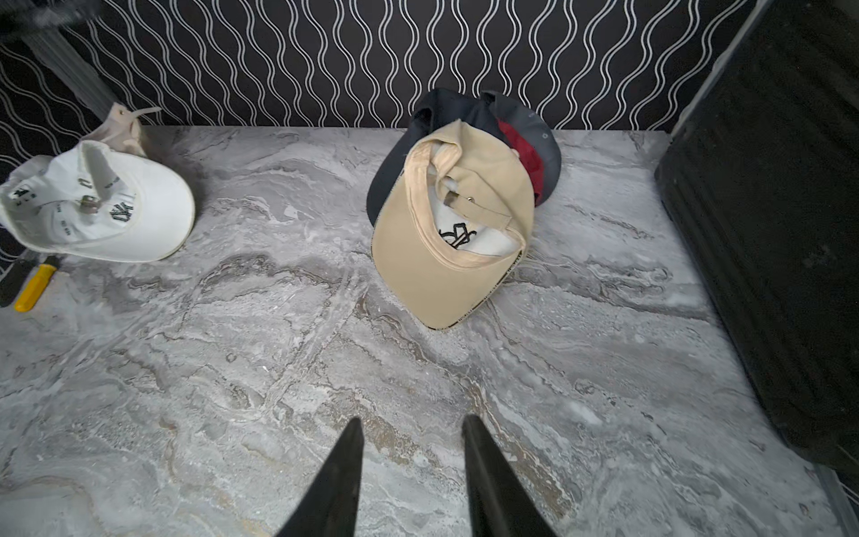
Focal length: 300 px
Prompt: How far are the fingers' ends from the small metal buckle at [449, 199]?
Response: 32.4 centimetres

